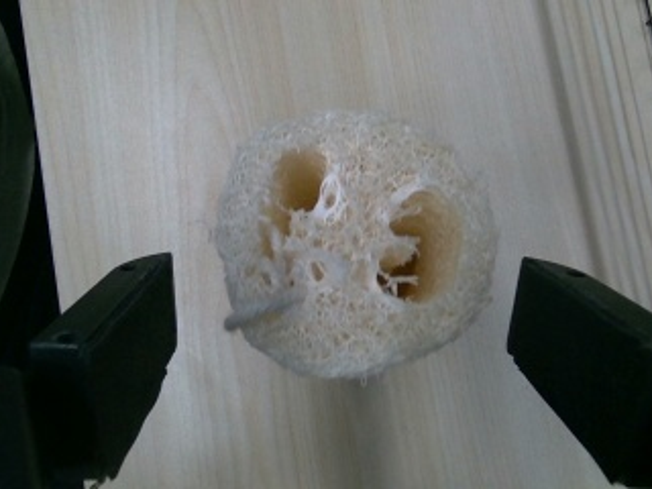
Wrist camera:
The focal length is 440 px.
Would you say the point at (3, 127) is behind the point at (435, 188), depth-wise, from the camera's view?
yes
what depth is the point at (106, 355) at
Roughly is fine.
0.07m
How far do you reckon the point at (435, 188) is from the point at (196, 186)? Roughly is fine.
0.11m
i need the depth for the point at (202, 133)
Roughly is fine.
0.18m
